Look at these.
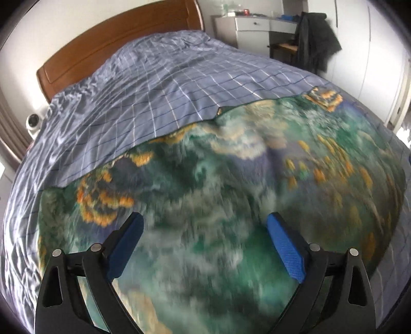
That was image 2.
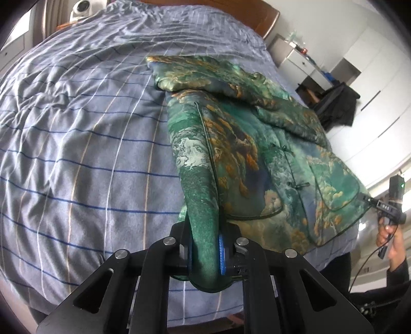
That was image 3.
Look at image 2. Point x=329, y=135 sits 15 cm from the camera.
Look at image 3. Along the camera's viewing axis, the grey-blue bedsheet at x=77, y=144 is 17 cm out.
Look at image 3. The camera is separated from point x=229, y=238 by 8 cm.
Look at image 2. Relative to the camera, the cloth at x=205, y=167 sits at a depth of 14 cm.
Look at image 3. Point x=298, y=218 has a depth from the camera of 23 cm.
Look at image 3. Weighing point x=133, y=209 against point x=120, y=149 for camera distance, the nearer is point x=133, y=209.
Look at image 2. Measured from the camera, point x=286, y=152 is 14 cm away.
